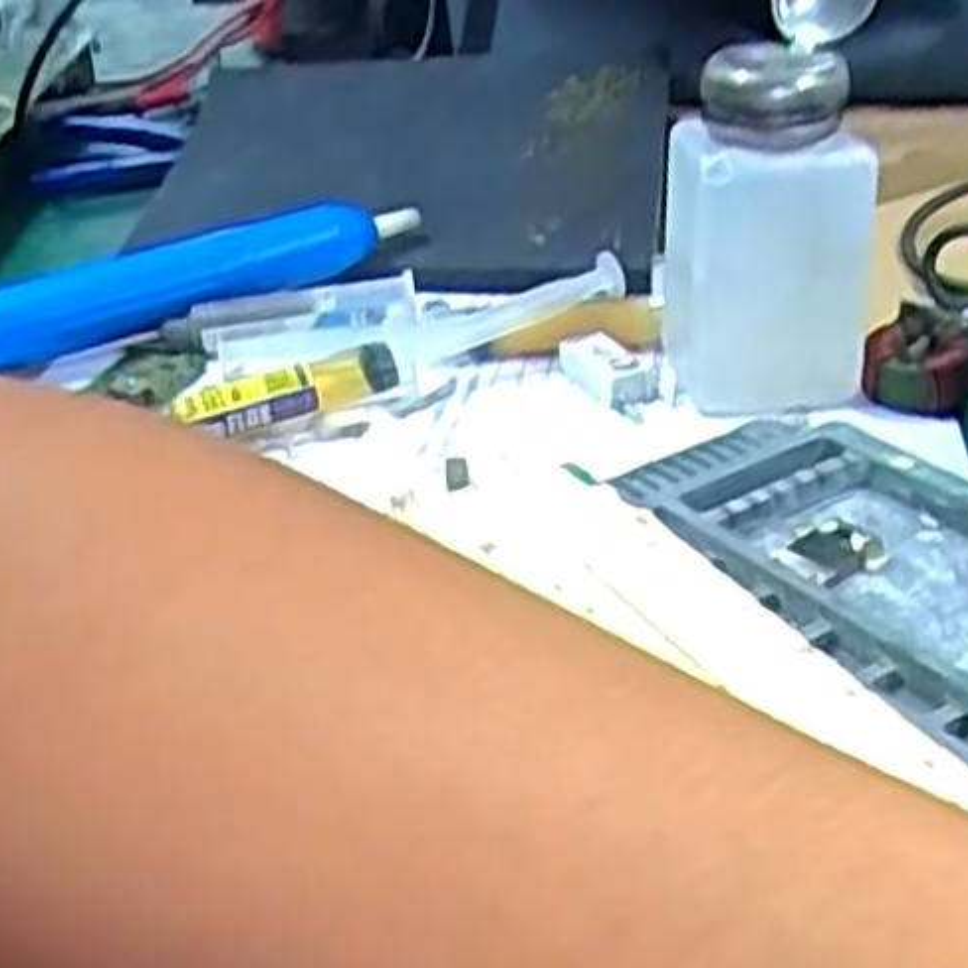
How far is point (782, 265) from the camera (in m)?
0.417
